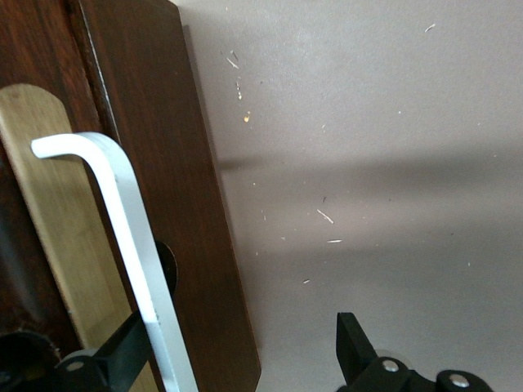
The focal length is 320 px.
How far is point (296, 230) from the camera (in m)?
0.274
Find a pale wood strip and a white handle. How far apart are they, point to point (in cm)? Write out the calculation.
Pale wood strip: at (57, 237), depth ~ 12.5 cm
White handle: at (123, 237), depth ~ 12.2 cm
Difference across the image ~ 2.8 cm
Depth difference = 12.5 - 12.2 = 0.3 cm
Distance = sqrt(difference across the image**2 + depth difference**2) = sqrt(2.8**2 + 0.3**2) = 2.8 cm
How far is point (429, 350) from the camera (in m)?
0.273
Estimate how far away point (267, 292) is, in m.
0.299
